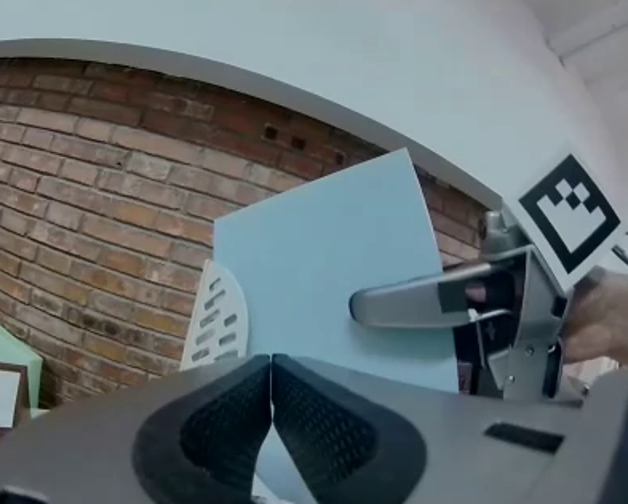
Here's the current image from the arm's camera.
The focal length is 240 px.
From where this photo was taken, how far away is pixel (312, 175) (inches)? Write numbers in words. twenty-three inches
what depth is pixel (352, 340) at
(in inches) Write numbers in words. seven inches
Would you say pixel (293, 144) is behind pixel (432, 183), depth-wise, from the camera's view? no
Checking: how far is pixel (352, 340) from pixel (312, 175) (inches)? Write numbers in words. nineteen inches
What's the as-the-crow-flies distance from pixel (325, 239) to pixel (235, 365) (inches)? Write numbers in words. six inches
